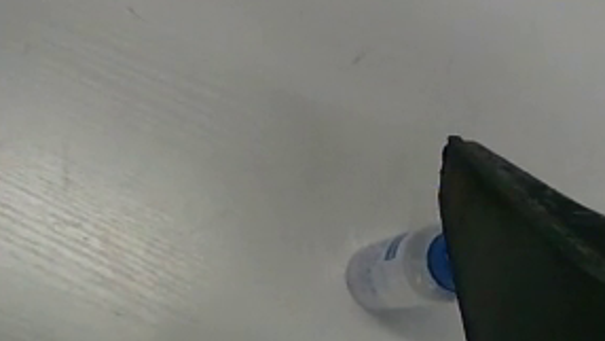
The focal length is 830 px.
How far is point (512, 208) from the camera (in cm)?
10.8
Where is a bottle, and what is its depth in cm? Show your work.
Location: (396, 274)
Endpoints: (393, 239), (404, 308)
Span in the image = sqrt((404 - 393)^2 + (308 - 239)^2) = 70 px
Physical span: about 3.0 cm
Depth = focal length * physical span / span in the image = 830 * 3.0 / 70 = 35.6 cm
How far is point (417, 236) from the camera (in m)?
0.321
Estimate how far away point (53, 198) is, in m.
0.381
